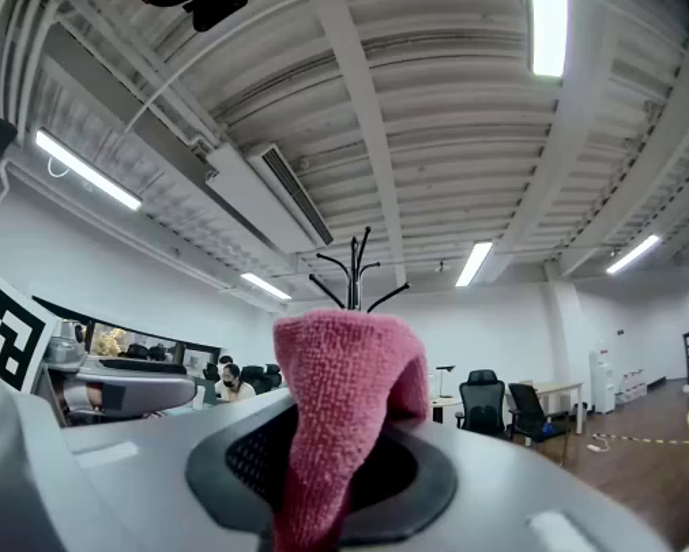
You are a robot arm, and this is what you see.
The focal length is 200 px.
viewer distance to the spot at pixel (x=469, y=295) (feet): 11.3
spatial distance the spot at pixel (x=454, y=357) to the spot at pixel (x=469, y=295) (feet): 3.7
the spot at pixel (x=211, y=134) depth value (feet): 3.8
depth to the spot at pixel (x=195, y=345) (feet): 10.3
